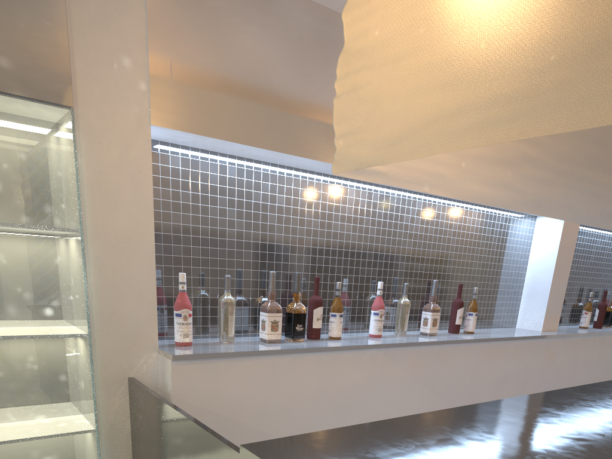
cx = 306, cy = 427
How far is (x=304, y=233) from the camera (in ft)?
4.83

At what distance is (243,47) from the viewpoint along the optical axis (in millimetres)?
1099

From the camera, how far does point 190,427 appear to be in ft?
2.91

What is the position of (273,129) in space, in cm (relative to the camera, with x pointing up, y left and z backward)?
(72, 8, -119)

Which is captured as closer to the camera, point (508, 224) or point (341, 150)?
point (341, 150)

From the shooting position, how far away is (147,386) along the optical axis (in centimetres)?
109

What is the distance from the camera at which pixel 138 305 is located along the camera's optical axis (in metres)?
1.13

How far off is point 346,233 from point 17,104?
3.07 ft

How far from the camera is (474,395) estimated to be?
6.09 feet

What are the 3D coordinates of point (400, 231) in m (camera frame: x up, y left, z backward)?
(0.67, -0.32, -1.69)

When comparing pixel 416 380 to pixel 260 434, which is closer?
pixel 260 434

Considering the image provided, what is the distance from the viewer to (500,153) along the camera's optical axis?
836 millimetres

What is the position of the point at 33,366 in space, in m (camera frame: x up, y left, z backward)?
(0.13, 0.57, -1.03)

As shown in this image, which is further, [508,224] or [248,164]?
[508,224]

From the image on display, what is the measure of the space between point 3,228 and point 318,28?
88 cm

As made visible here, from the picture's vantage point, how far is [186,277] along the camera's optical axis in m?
1.30

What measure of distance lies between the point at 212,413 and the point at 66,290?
0.42 m

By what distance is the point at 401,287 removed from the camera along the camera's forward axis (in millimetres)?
1766

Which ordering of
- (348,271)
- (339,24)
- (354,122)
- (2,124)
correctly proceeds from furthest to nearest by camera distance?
(348,271)
(339,24)
(2,124)
(354,122)

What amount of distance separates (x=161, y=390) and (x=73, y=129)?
0.56 m

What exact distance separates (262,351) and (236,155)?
52 centimetres

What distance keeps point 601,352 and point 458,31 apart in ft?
7.46

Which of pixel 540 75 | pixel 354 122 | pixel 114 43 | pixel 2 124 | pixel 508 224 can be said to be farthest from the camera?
pixel 508 224
